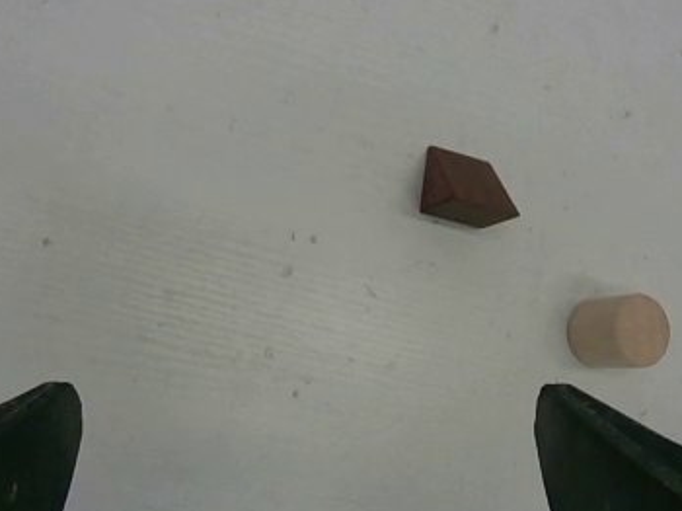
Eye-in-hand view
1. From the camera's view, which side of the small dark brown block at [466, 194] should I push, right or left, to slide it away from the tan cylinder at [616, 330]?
right
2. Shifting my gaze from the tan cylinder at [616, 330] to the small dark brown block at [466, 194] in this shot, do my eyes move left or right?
left
